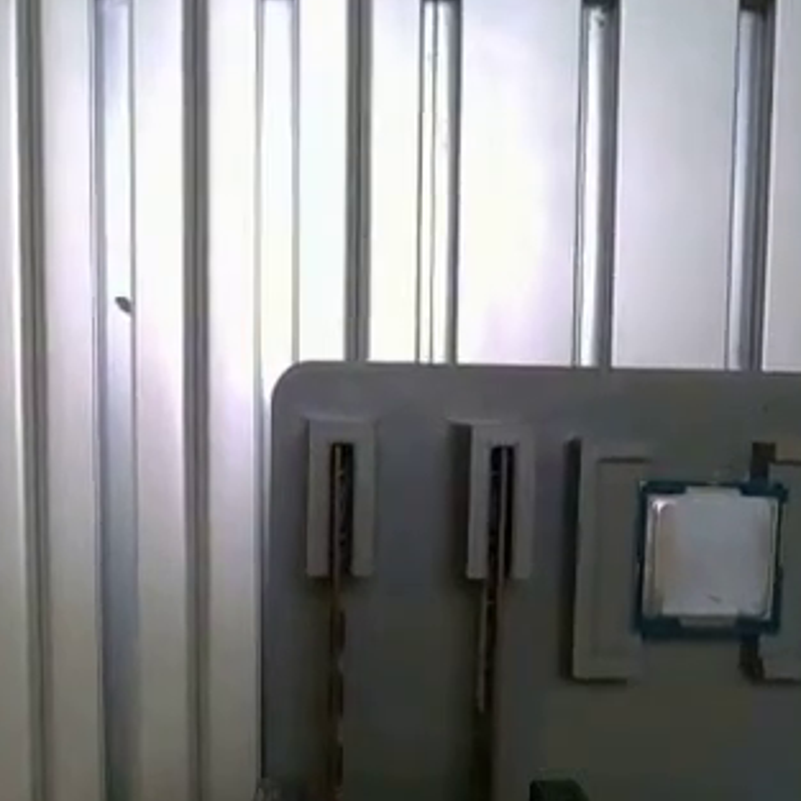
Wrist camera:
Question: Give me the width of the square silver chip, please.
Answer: Somewhere near 3.3 cm.

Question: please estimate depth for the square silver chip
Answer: Around 23.9 cm.

